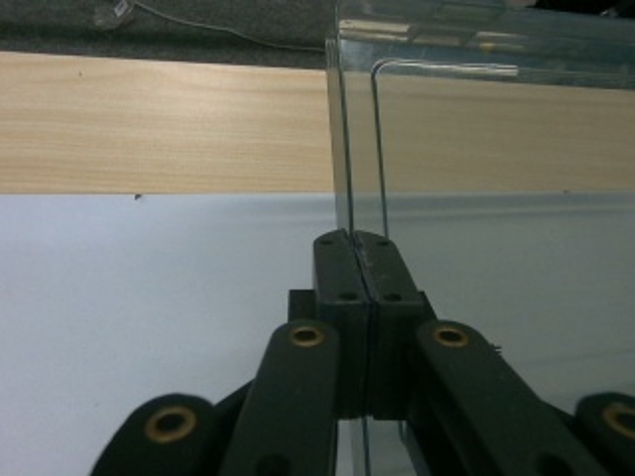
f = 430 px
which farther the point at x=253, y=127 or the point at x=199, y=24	the point at x=199, y=24
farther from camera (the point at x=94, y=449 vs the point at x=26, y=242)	the point at x=26, y=242
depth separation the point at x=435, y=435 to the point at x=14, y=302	75 millimetres
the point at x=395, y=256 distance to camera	97 millimetres
